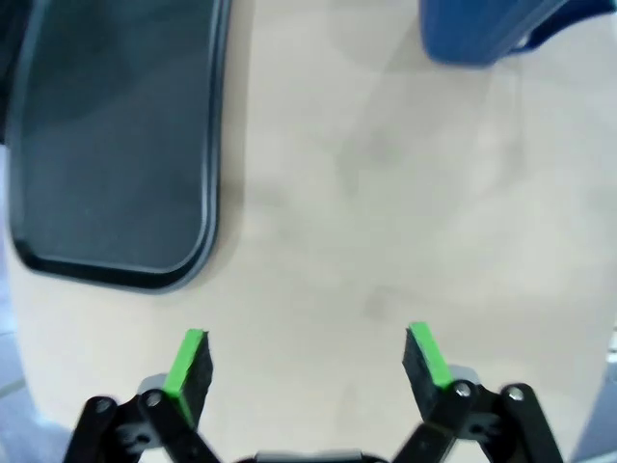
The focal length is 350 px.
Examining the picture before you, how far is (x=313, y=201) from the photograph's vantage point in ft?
0.721

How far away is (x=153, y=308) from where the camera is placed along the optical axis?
0.831 ft

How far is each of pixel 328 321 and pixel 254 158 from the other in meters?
0.117

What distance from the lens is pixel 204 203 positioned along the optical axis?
22.9cm

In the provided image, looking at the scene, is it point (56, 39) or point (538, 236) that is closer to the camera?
point (538, 236)

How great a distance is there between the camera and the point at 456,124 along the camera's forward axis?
0.197 m

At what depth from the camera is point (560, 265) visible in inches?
7.56

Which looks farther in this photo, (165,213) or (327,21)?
(165,213)

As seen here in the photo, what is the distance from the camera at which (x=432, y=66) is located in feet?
0.642

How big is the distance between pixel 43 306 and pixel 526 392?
1.304 ft

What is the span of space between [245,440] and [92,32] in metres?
0.384

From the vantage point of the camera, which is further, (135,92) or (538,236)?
(135,92)

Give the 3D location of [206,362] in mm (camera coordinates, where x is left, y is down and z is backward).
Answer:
(40, 49, -128)

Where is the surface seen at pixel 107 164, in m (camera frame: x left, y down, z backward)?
(0.161, -0.058, -0.245)

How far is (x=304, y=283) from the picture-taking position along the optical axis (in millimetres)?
226

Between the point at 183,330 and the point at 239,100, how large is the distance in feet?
0.566

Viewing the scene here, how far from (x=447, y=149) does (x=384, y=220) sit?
0.061m

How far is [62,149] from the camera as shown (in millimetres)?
255

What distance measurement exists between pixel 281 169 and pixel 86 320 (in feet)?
0.753

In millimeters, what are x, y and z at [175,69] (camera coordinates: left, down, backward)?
(98, -124, -225)

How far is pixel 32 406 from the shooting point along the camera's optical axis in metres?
0.317
